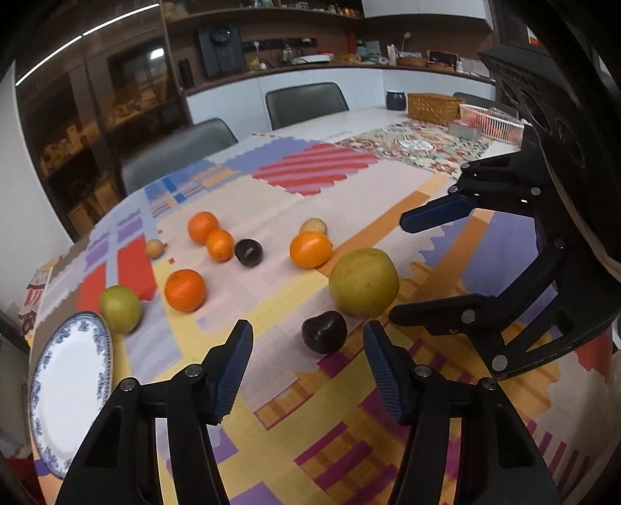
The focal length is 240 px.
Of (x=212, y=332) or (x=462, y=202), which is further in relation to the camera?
(x=212, y=332)

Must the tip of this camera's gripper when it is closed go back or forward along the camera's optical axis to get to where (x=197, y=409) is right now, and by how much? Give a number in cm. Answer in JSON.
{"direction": "back", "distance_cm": 7.5}

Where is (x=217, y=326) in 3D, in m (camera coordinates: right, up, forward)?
(-0.075, -0.051, 0.182)

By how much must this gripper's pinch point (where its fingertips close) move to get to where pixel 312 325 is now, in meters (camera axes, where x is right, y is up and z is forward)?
(0.003, -0.004, 0.017)

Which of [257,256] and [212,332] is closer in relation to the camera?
[212,332]

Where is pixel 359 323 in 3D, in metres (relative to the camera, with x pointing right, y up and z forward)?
(0.038, -0.043, 0.169)

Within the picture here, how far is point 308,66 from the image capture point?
1038 mm

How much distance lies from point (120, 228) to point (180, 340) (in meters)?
0.361

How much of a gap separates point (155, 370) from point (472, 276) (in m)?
0.289

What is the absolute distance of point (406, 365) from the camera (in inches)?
3.03

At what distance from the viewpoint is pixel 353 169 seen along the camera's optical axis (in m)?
0.359

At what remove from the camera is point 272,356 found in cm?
15.9

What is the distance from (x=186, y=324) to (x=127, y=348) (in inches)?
2.91

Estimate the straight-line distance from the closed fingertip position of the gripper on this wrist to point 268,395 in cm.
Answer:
5.8

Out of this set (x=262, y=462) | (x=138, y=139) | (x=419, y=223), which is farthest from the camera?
(x=138, y=139)

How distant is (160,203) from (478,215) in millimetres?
537

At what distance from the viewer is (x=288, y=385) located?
142 mm

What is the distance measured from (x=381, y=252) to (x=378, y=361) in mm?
87

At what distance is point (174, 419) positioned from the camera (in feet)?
0.159

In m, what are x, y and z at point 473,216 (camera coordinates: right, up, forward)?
(0.204, 0.059, 0.238)

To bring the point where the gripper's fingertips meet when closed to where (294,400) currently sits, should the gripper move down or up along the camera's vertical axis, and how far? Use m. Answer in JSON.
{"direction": "down", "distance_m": 0.052}

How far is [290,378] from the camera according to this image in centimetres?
14.6

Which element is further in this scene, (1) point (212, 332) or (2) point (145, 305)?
(2) point (145, 305)

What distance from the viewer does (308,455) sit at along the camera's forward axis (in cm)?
10.7

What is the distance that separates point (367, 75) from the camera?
1.328 meters

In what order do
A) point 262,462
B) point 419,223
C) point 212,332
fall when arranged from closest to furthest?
point 262,462, point 419,223, point 212,332

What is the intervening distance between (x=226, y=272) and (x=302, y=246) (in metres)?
0.083
